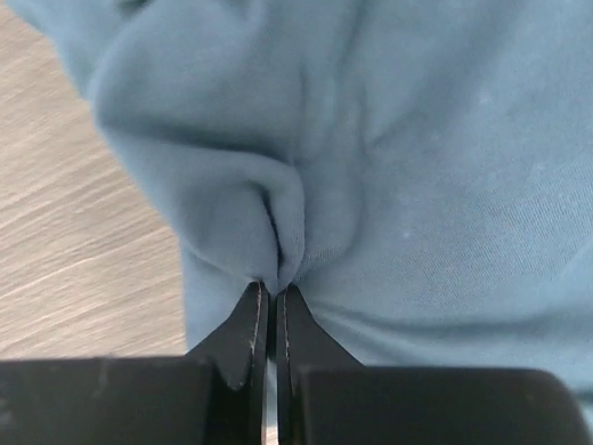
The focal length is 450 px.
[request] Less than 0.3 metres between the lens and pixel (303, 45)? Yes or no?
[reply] yes
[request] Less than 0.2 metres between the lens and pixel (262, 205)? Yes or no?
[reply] yes
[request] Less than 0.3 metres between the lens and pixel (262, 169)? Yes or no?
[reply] yes
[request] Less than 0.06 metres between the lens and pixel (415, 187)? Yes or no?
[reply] no
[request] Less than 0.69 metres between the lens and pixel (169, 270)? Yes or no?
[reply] yes
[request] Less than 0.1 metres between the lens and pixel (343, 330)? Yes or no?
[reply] no
